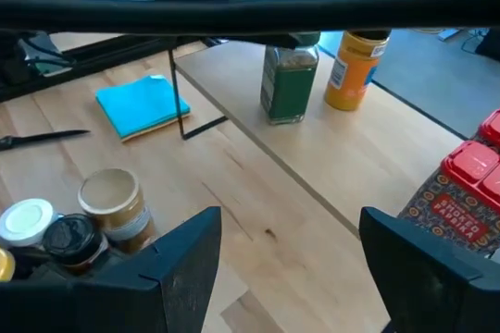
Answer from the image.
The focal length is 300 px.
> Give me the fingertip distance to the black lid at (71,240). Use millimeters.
254 mm.
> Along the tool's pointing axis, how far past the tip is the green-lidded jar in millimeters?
203 mm.
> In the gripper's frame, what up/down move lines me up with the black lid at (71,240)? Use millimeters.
Down: 104 mm.
